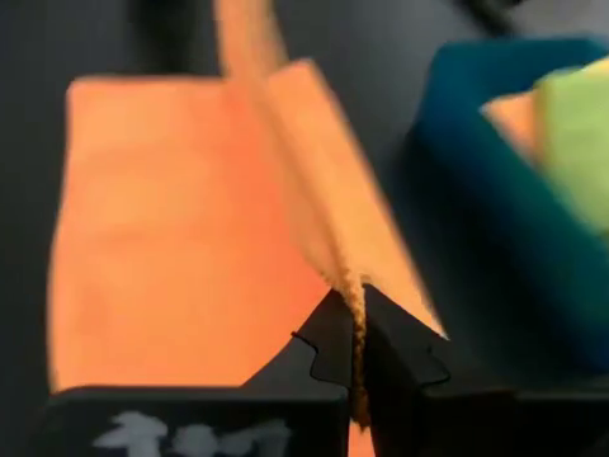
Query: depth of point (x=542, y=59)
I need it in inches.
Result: 13.2 in
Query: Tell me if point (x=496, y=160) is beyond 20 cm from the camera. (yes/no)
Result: yes
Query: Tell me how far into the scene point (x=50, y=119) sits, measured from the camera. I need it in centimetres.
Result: 29.1 cm
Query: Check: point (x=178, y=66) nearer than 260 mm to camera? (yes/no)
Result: no
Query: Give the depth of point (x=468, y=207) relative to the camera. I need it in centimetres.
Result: 30.7 cm
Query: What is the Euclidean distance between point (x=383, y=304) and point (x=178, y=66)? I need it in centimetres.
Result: 32.3 cm
